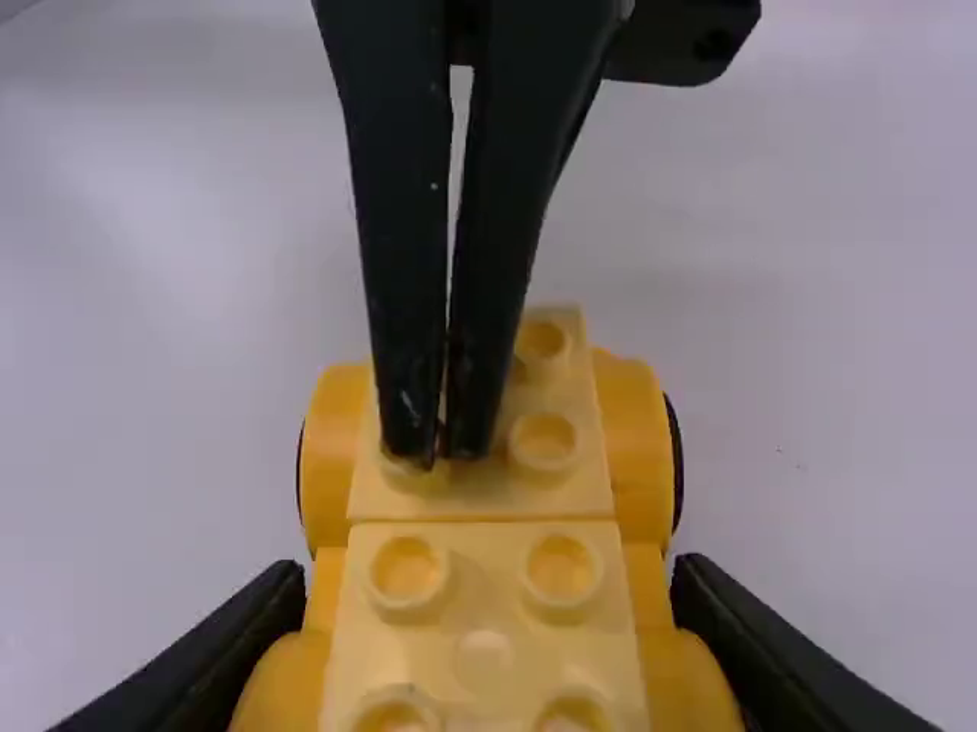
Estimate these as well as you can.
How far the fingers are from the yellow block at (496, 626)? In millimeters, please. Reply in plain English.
The yellow block at (496, 626) sits 34 millimeters from the gripper's fingertips.
